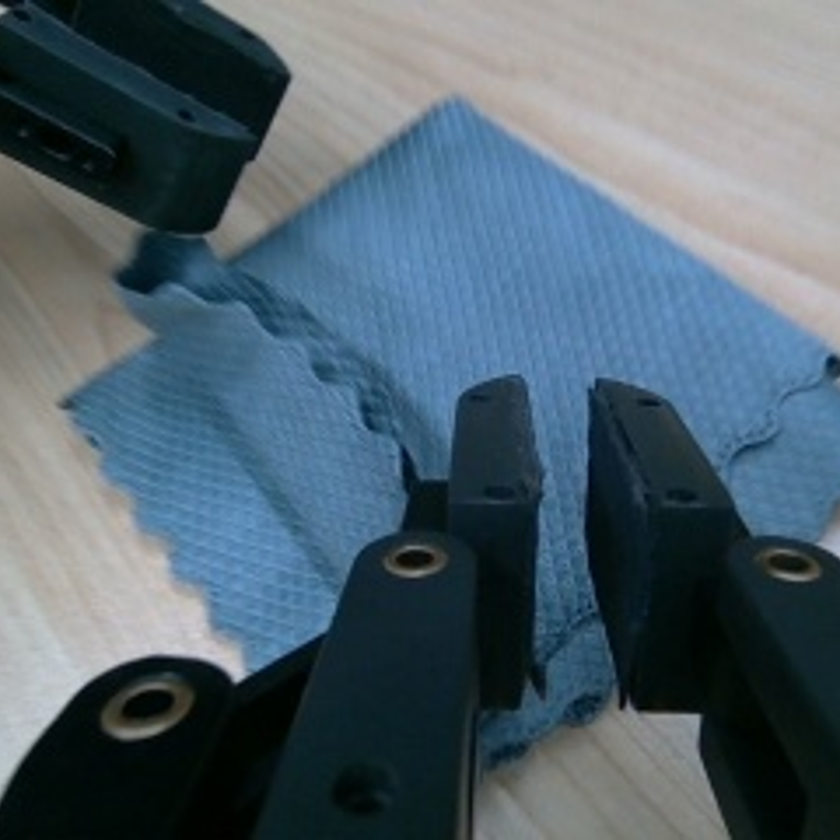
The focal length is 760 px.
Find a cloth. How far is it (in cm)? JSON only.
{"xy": [456, 271], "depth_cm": 16.8}
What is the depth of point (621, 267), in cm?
16.0
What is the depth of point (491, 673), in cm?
7.5
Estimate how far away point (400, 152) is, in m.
0.19
